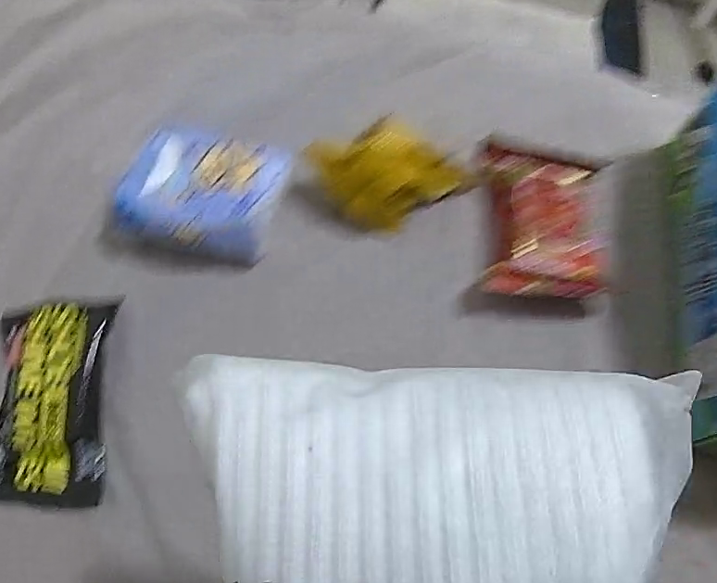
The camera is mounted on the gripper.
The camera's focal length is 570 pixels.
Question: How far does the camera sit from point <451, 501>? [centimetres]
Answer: ~8.9 cm.

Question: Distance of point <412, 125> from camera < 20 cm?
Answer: No.

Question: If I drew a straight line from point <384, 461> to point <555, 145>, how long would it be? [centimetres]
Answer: ~36.3 cm.

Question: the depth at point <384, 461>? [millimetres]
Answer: ~96 mm.

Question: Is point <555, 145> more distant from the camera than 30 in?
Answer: No.

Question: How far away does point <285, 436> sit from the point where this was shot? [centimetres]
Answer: ~10.2 cm.

